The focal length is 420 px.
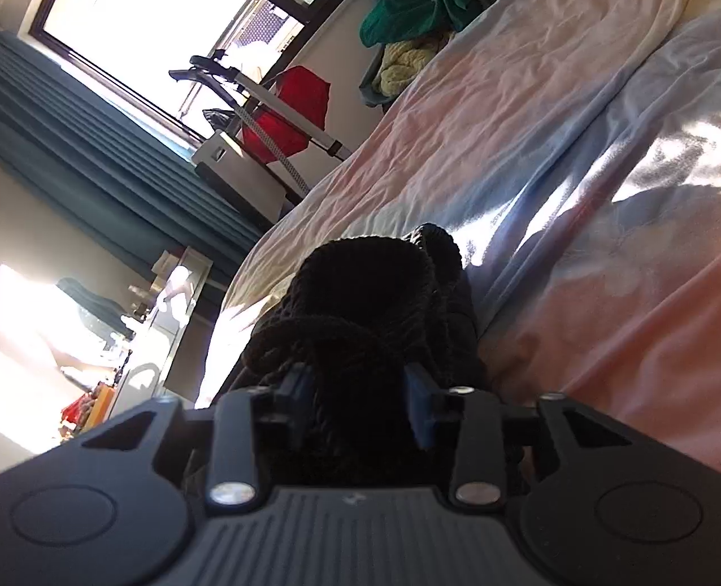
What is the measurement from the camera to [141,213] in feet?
6.67

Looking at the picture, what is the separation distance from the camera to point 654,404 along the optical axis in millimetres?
162

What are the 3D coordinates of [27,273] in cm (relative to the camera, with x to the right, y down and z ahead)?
(-168.6, -7.3, 164.2)

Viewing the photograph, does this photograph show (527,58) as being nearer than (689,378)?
No

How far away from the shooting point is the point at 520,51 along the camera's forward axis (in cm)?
48.3

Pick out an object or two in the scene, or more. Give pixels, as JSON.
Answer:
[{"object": "ribbed waistband", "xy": [378, 285]}]

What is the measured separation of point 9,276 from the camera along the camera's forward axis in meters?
1.53

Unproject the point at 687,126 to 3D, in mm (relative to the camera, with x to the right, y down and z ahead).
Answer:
(239, -117, 218)

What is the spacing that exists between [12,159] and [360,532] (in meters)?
2.77

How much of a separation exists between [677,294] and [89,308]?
7.277ft

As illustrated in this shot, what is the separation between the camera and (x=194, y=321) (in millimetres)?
2285

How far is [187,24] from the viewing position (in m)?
1.68

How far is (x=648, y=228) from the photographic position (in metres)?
0.22

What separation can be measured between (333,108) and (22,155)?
1.84m

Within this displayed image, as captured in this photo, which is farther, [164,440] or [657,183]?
[657,183]

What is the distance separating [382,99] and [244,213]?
28.73 inches

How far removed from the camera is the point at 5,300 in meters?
1.45

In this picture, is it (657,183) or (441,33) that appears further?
(441,33)
